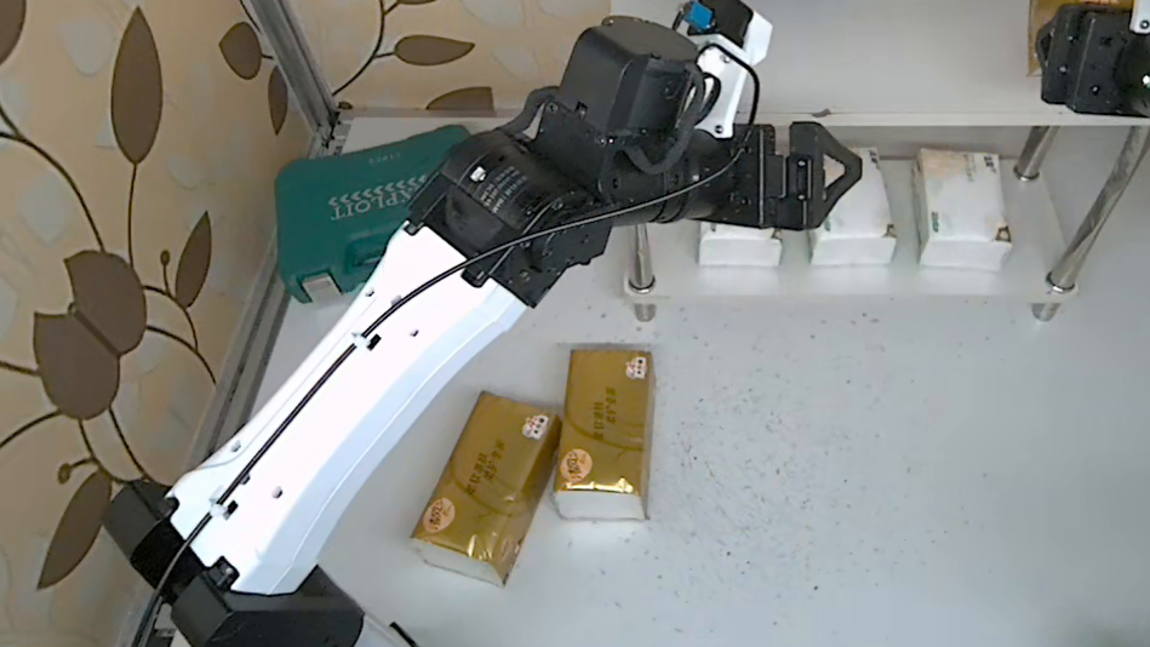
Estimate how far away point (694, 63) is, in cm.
47.8
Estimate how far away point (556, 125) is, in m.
0.48
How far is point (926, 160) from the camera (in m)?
1.03
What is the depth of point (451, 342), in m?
0.43
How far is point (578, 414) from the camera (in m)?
0.88
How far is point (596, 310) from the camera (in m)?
1.04
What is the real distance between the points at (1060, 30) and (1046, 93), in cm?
4.3
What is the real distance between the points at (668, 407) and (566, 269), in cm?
51.4
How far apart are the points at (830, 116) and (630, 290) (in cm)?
33.3
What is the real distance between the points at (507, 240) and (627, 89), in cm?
9.8
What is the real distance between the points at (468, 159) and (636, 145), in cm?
9.1
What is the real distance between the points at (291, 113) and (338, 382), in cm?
89.4
